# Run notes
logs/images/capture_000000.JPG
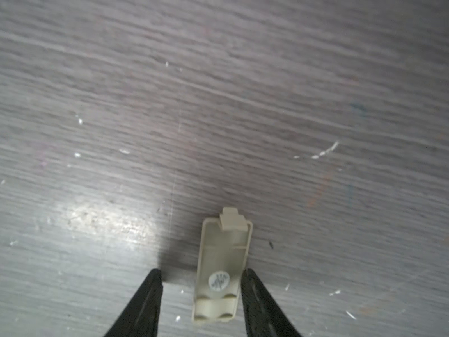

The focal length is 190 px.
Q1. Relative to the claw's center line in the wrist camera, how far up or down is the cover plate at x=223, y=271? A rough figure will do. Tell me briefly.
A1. Approximately 2 millimetres up.

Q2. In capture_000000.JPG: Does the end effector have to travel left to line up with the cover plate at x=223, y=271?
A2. no

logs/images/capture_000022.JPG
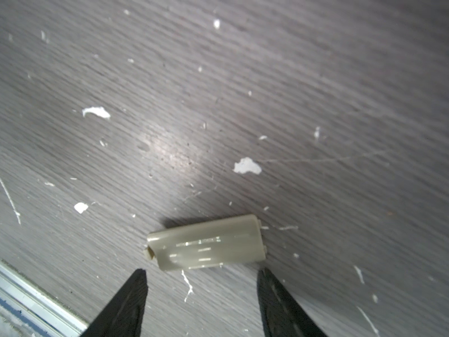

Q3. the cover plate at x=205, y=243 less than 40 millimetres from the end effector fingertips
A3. yes

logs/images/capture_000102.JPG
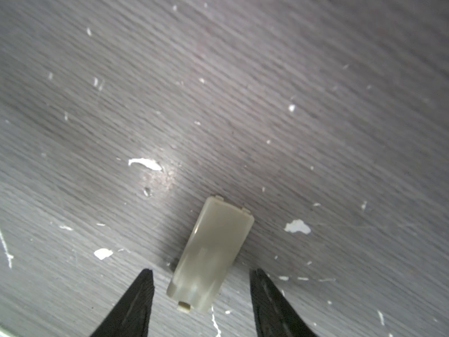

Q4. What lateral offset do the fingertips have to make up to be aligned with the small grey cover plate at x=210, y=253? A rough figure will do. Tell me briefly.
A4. Something like 5 millimetres to the right.

